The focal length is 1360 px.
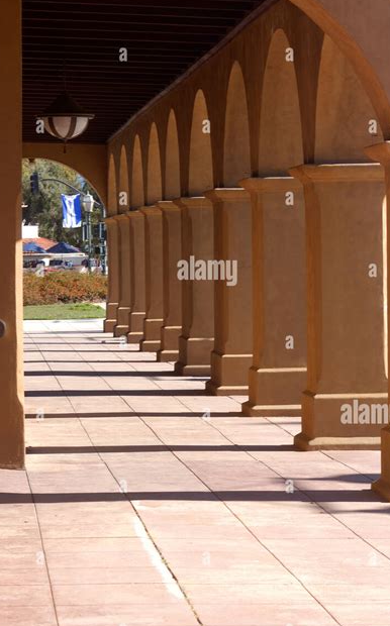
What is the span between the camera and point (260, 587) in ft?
23.0

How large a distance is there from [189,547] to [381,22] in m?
4.01

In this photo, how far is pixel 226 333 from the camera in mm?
17298

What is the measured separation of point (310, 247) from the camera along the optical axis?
493 inches

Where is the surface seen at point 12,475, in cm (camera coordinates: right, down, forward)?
(-144, 128, 1079)

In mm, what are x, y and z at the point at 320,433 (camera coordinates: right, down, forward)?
(1138, 1092, 12332)

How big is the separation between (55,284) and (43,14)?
3273cm

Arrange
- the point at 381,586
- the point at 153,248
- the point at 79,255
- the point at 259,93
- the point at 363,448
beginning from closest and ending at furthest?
the point at 381,586
the point at 363,448
the point at 259,93
the point at 153,248
the point at 79,255

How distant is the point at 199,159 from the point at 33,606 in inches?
541

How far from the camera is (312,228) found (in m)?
12.5

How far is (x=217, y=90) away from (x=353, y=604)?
454 inches

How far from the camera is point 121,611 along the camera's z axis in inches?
254

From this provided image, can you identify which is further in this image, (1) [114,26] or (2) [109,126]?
(2) [109,126]

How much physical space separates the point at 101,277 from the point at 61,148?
18.1m

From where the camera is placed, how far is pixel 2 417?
11.0m

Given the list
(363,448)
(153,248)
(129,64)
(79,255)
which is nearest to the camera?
(363,448)

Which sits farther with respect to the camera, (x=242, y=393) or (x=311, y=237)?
(x=242, y=393)

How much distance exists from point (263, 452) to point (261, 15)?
16.2ft

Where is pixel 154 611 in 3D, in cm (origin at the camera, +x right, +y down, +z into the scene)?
(-19, 141, 645)

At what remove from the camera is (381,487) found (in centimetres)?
987

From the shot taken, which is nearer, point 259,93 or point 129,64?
point 259,93

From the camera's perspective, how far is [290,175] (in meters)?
13.7

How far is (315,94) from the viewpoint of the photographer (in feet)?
40.9
